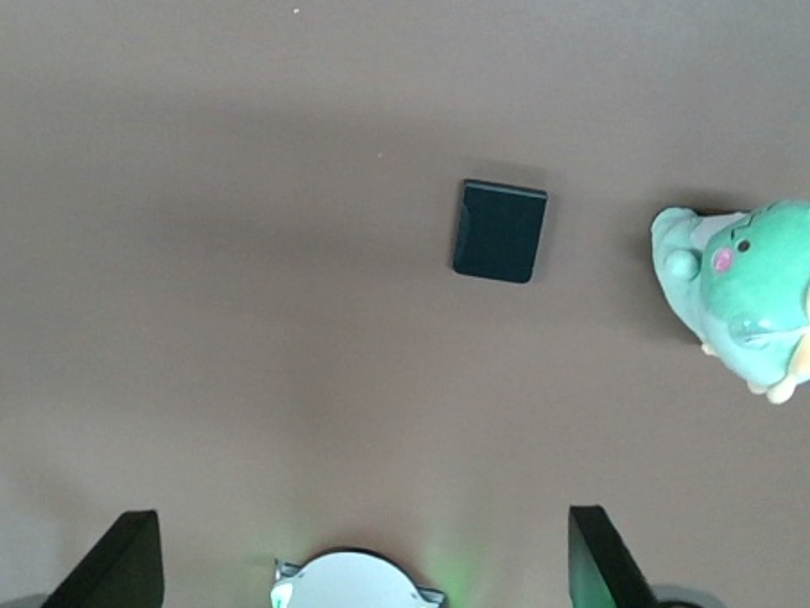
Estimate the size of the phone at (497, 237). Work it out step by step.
Actual size ≈ 8.4 cm
Endpoints: (490, 278), (506, 186)
Size in the image = √((506 - 490)² + (278 - 186)²) = 93 px
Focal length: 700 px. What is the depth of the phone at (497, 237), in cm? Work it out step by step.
Depth = focal length · actual size / size in the image = 700 · 8.4 / 93 = 63.2 cm
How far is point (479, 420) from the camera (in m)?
0.683
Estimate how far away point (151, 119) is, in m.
0.619
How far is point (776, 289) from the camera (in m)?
0.430
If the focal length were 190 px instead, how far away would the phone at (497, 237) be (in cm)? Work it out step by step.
Depth = focal length · actual size / size in the image = 190 · 8.4 / 93 = 17.2 cm
